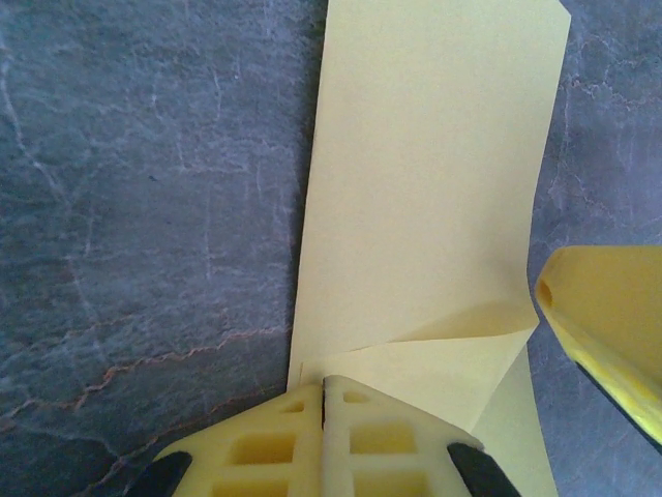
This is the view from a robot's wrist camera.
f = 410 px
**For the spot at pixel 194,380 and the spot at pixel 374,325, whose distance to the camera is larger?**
spot at pixel 374,325

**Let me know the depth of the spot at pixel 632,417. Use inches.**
4.4

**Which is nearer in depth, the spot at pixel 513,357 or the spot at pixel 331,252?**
spot at pixel 331,252

